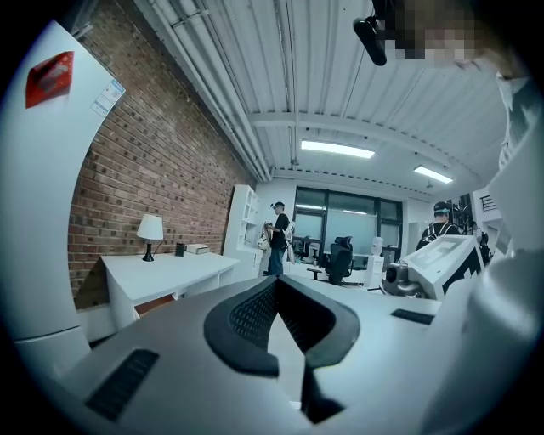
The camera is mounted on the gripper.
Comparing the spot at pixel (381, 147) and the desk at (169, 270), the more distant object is the spot at pixel (381, 147).
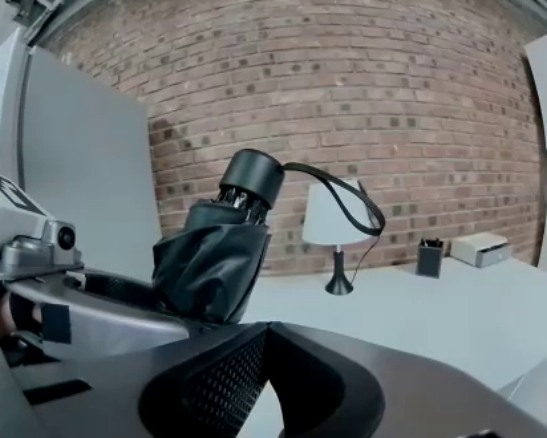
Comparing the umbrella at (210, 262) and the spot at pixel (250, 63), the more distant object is the spot at pixel (250, 63).
